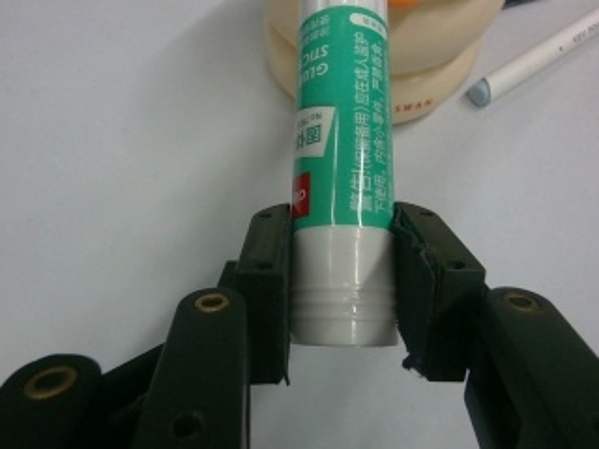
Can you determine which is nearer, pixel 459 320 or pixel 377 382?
pixel 459 320

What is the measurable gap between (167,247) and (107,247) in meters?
0.026

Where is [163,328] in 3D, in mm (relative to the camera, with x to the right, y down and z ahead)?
(-54, 41, 162)

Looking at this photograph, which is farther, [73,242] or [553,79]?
[553,79]

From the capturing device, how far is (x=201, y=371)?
5.6 cm

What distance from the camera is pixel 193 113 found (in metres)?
0.203

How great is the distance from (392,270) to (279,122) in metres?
0.125

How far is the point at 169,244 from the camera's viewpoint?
176 millimetres

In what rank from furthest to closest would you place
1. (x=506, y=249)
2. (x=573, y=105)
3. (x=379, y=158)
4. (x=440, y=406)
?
(x=573, y=105) → (x=506, y=249) → (x=440, y=406) → (x=379, y=158)

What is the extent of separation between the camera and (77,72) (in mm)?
216

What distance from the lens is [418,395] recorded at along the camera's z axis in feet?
0.490

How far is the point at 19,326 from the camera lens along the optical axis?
164 millimetres

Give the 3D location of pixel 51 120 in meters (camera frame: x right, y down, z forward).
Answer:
(-0.124, -0.052, 0.203)

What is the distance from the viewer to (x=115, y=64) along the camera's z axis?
217 millimetres

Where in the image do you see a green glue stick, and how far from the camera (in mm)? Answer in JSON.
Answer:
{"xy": [343, 141], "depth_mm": 97}

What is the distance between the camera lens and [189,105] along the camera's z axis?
205 mm

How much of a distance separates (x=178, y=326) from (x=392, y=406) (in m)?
0.111

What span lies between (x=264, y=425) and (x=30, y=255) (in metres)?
0.123
